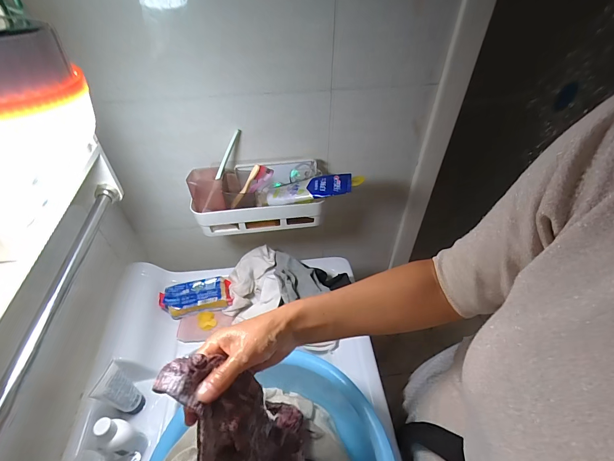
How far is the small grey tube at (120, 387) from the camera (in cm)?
51.8
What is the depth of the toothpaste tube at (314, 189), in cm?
61.2
